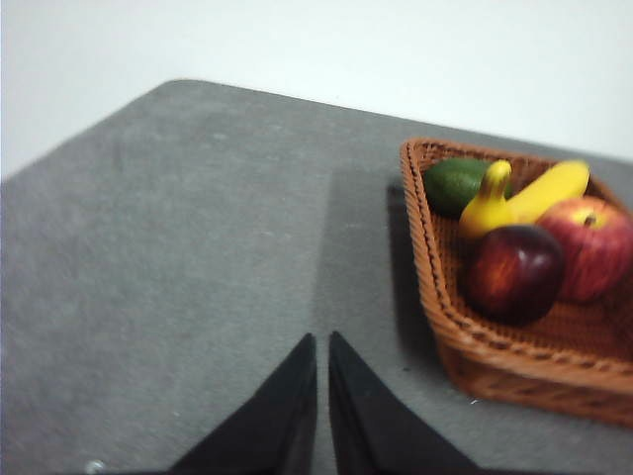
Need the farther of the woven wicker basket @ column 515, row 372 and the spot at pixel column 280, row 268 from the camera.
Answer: The spot at pixel column 280, row 268
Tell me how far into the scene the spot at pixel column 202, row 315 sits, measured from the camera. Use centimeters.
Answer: Roughly 28.7 centimetres
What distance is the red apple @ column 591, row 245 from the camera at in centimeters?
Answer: Roughly 30.7 centimetres
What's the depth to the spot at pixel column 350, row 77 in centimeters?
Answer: Roughly 69.1 centimetres
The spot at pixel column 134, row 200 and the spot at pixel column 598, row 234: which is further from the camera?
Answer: The spot at pixel column 134, row 200
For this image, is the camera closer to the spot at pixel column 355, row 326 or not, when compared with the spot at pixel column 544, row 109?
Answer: Yes
